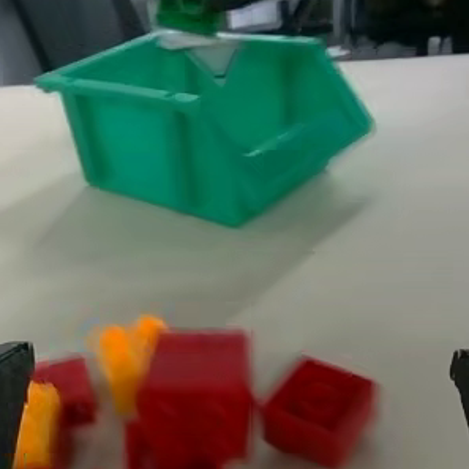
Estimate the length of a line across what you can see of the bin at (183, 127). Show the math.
Physical size ≈ 18.8 cm
Edge pixels: (88, 178), (325, 53)
Apparent size = sqrt((325 - 88)^2 + (178 - 53)^2) = 268 px
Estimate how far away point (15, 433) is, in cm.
9.4
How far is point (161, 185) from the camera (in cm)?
41.2
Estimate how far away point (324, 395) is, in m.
0.222
